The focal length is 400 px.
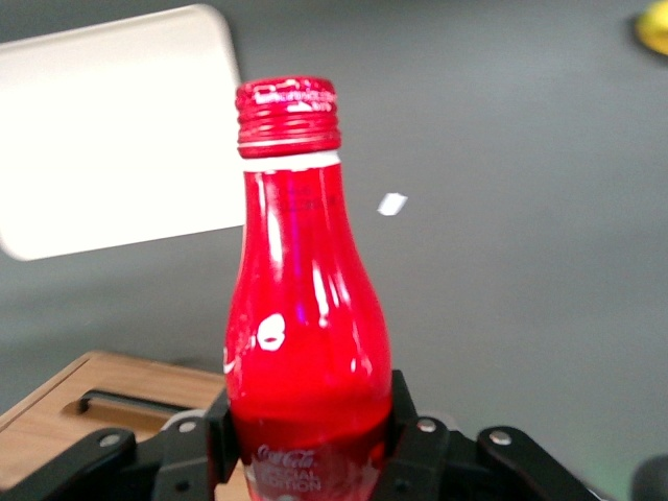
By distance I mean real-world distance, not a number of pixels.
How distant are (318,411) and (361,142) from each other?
17.54 inches

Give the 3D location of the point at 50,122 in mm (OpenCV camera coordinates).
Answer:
(-376, -168, 520)

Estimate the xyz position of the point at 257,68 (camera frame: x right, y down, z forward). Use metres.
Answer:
(-0.100, -0.225, 0.493)

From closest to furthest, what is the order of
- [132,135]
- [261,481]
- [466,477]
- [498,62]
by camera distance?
1. [466,477]
2. [261,481]
3. [498,62]
4. [132,135]

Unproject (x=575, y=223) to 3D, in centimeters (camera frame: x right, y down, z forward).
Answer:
(31.0, -3.6, 52.3)

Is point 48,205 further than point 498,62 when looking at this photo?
Yes

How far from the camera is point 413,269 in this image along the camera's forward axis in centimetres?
54.9

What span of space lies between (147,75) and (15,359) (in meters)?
0.483

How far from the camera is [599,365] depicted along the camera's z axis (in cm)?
57.4

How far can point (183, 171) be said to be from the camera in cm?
52.8

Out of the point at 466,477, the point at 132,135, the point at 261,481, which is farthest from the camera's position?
the point at 132,135

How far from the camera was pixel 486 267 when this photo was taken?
0.544 metres

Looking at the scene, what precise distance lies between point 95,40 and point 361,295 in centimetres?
55.9

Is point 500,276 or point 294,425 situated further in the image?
point 500,276

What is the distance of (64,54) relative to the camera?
0.497 m

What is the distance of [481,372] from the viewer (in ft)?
1.917

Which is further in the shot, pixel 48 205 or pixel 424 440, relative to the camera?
pixel 48 205

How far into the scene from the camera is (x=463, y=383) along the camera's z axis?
0.591 meters

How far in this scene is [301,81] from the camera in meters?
0.101

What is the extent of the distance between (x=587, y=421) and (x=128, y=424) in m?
0.634

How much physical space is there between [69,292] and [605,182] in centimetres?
75.3

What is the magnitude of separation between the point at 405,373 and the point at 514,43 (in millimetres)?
455

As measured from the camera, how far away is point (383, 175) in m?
0.519
